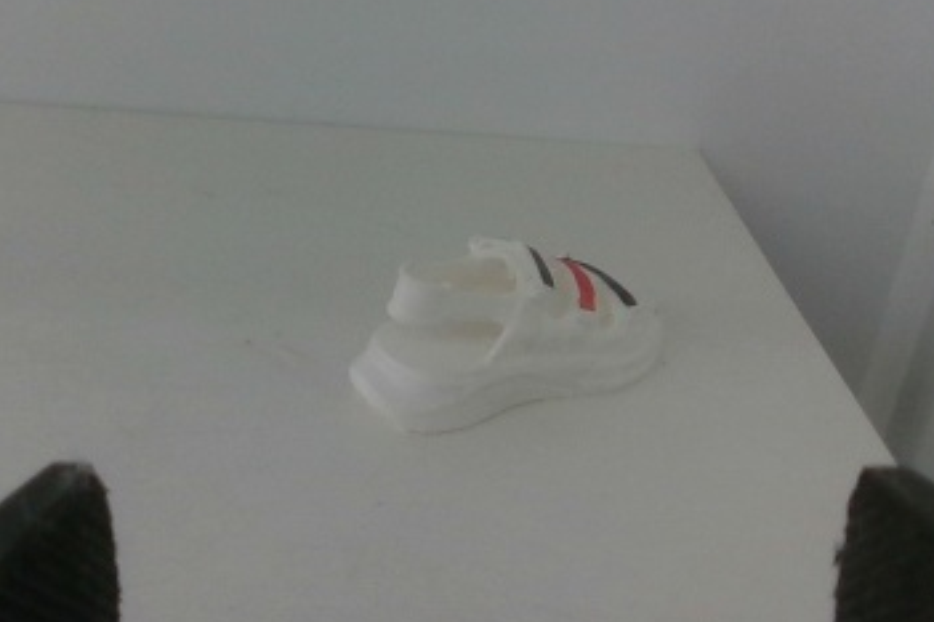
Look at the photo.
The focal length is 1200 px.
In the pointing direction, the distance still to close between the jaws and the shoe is 270 mm.
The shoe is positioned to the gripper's right.
